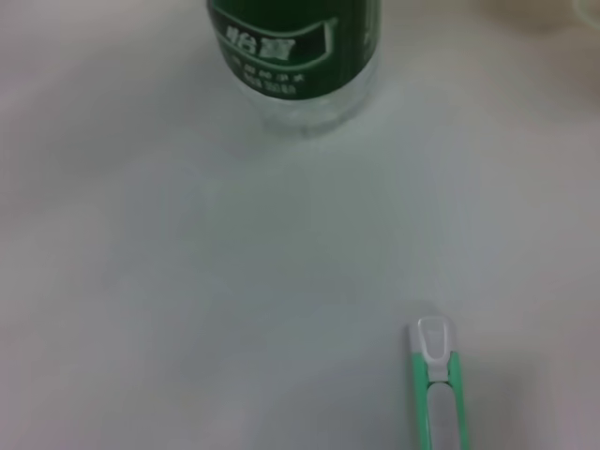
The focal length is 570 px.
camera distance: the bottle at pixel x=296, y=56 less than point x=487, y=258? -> yep
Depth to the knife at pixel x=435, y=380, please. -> 0.189 m
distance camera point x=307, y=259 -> 0.215 m
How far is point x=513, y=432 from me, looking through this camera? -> 0.191 m
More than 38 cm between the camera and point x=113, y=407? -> nope
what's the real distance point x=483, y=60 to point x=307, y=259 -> 0.110 m
